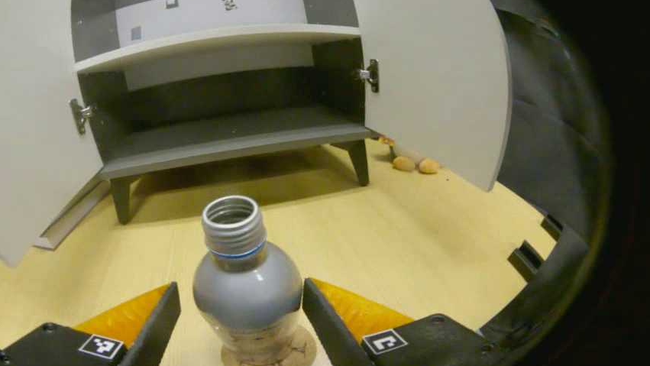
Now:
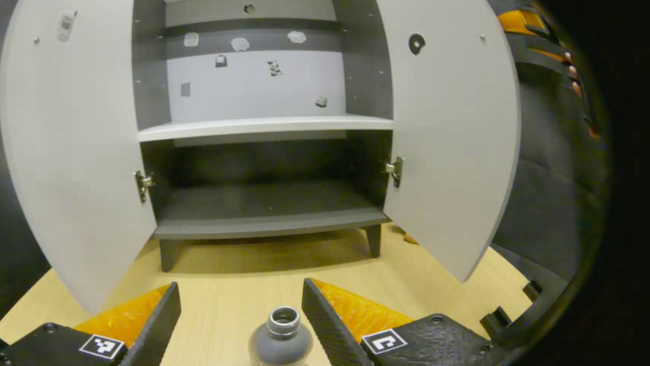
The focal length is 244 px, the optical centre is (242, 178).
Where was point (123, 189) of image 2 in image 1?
[57, 122]
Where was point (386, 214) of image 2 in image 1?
[369, 127]
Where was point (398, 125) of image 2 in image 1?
[365, 31]
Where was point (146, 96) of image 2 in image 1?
[94, 43]
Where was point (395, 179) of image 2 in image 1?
[372, 85]
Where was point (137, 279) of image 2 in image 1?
[92, 238]
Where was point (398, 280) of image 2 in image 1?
[398, 209]
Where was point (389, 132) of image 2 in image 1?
[357, 40]
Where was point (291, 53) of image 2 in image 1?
out of view
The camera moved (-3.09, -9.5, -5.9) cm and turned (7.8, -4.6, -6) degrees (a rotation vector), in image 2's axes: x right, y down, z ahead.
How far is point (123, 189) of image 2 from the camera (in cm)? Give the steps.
Same point in image 1: (57, 122)
Lens distortion: too large to triangulate
Depth by eye ≈ 32.0 cm
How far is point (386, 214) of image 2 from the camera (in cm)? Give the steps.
Same point in image 1: (369, 127)
Lens distortion: too large to triangulate
Depth by eye ≈ 38.6 cm
